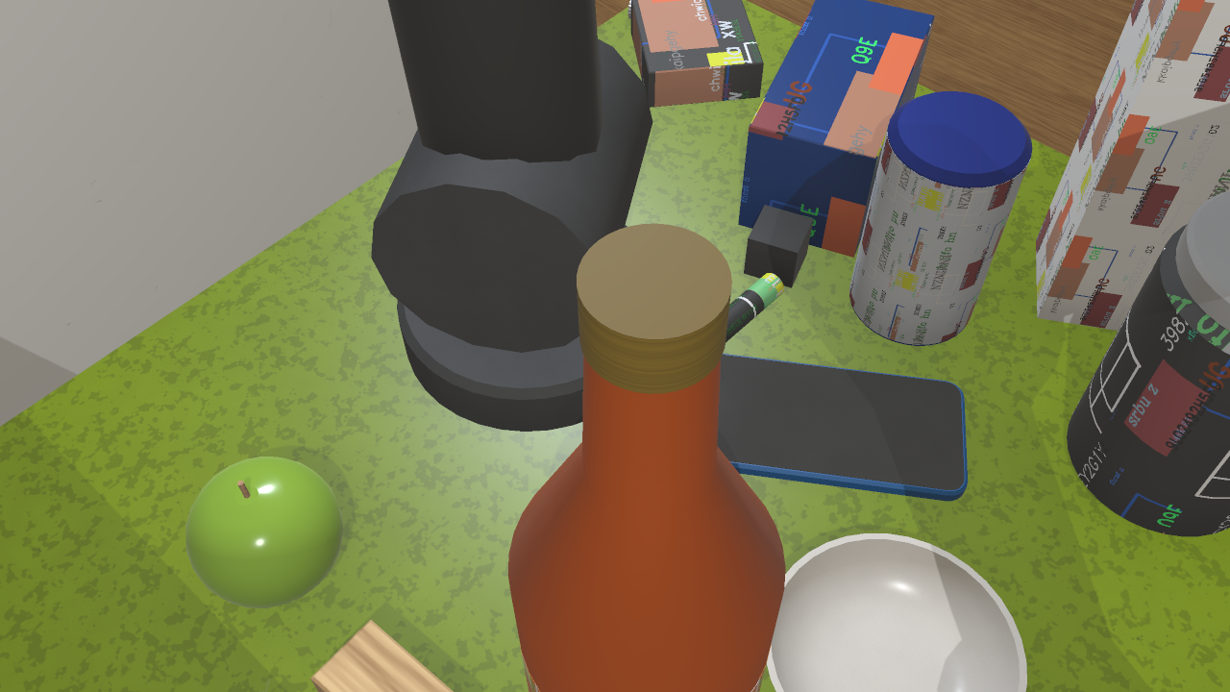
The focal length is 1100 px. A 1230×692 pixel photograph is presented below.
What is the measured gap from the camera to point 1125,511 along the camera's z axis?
0.508 meters

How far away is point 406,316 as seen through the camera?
21.85 inches

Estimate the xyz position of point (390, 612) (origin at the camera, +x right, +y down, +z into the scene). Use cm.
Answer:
(-10.1, 12.0, 49.2)

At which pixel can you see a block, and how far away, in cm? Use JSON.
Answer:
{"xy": [777, 244], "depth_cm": 59.3}

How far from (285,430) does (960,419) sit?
0.338 meters

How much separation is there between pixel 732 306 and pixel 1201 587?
257mm

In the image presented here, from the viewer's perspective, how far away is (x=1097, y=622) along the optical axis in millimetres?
486

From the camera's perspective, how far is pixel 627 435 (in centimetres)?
22.9

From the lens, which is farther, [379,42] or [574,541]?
[379,42]

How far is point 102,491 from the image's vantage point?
533mm

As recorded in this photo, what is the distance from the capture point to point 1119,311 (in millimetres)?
578

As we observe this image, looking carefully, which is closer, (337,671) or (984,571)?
(337,671)

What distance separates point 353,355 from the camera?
585 mm

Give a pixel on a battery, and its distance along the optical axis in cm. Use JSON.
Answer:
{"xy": [752, 303], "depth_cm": 58.7}

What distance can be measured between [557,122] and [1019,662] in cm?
29.0

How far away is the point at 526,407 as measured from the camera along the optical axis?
1.746ft

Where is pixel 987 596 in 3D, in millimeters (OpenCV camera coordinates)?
(160, 107, 471)

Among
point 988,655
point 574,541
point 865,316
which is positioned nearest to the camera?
point 574,541

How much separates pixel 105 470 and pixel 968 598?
41.2 centimetres
